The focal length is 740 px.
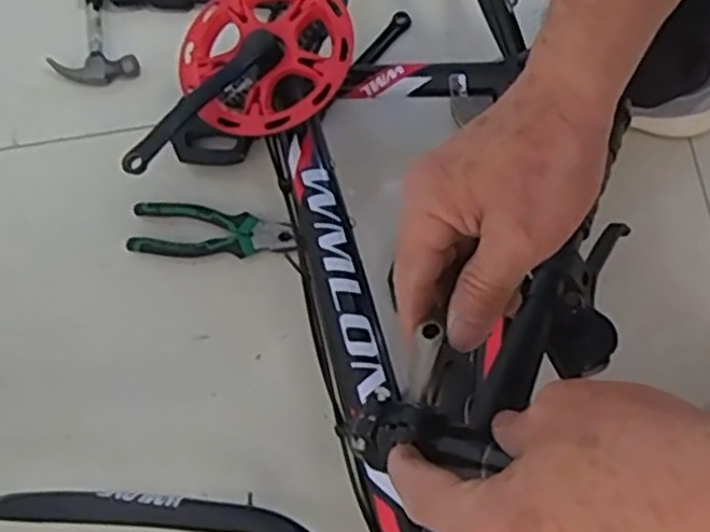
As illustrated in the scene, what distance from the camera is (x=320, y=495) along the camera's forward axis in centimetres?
71.5

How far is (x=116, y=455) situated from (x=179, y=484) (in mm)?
65

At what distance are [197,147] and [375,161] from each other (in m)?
0.187

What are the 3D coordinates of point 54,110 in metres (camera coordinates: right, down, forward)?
(-0.320, -0.168, 0.834)

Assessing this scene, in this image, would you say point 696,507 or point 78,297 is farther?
point 78,297

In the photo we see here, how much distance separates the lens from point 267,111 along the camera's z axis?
0.670 m

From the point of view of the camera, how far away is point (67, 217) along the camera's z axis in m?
0.799

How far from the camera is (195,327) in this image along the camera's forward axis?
770 millimetres

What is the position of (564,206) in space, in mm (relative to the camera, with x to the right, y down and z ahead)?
(89, -25, 306)

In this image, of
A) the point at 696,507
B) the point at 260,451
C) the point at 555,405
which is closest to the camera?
the point at 696,507

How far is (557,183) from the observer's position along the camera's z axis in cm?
30.3

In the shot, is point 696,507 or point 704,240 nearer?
point 696,507

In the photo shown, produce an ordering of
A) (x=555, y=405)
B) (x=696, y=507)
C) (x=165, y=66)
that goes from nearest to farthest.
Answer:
(x=696, y=507)
(x=555, y=405)
(x=165, y=66)

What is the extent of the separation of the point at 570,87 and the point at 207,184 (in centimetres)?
56.9

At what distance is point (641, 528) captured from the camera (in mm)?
220

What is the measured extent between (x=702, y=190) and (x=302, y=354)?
0.454 metres

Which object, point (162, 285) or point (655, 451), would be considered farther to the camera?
point (162, 285)

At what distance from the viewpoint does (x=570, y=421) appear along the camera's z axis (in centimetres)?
24.8

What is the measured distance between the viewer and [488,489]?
0.258 metres

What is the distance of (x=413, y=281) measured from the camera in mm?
345

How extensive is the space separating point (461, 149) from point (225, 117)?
408mm

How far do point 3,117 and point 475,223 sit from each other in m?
0.687

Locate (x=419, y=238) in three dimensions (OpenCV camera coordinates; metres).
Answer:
(0.030, -0.012, 0.333)
